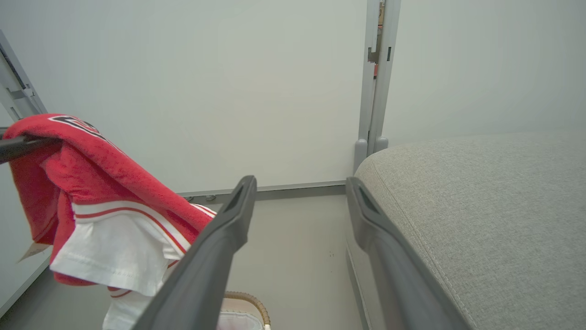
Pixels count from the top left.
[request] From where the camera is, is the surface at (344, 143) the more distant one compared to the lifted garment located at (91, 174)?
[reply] yes
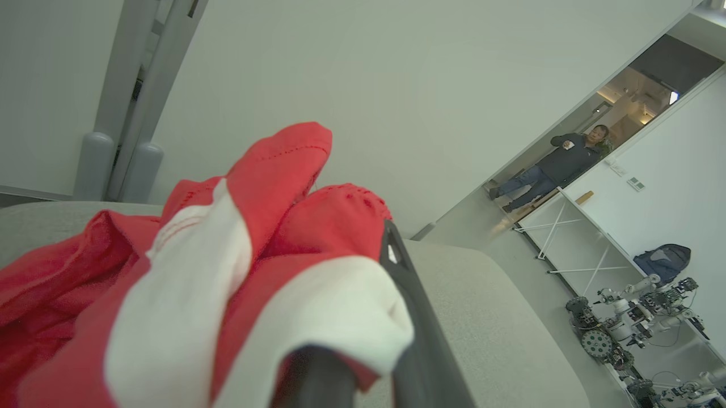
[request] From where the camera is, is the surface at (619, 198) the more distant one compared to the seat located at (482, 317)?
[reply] yes
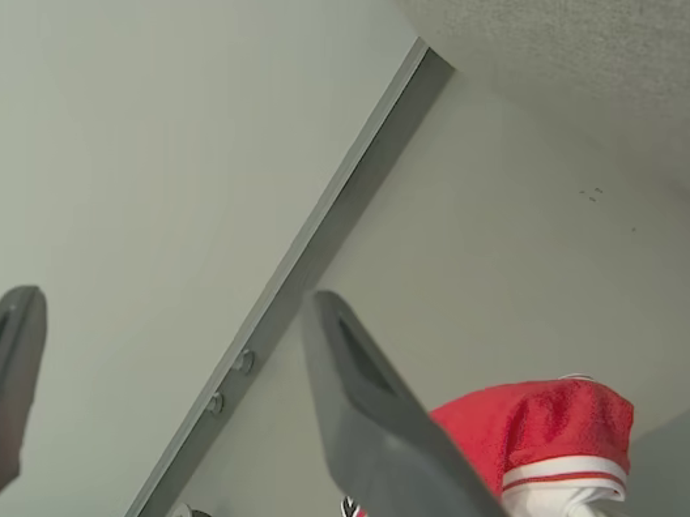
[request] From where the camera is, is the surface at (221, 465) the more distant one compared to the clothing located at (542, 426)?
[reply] yes
